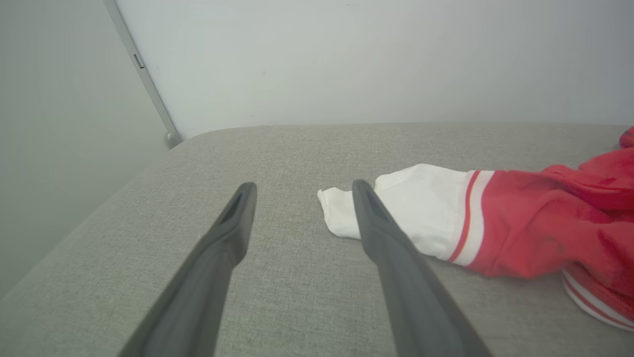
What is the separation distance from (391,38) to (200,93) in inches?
19.73

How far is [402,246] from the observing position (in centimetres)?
7.0

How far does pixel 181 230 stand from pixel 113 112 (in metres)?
0.526

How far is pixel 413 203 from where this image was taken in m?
0.194

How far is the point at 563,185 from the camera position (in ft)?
0.566

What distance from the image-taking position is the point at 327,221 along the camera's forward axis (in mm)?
212

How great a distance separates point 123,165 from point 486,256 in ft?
2.463

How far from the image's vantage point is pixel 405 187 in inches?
8.28

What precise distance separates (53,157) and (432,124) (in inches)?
27.93

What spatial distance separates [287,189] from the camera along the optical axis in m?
0.263

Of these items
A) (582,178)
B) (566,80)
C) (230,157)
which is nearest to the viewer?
(582,178)

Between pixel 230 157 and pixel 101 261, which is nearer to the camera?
pixel 101 261

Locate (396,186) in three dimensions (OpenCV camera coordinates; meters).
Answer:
(0.071, 0.014, 0.216)

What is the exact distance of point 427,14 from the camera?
1.465 feet

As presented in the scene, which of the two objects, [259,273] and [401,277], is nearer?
[401,277]

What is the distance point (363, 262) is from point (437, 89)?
47.3 cm

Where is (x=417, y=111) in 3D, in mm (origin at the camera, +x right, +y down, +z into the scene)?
(233, -135, 556)

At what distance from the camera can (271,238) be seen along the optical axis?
0.211 metres

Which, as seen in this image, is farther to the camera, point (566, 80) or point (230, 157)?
point (566, 80)

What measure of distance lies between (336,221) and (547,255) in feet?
0.443

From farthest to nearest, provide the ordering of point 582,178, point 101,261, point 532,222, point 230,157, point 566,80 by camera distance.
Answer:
point 566,80 > point 230,157 > point 101,261 > point 582,178 > point 532,222

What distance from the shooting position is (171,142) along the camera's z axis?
738mm

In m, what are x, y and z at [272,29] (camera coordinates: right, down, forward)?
(-0.095, -0.306, 0.522)
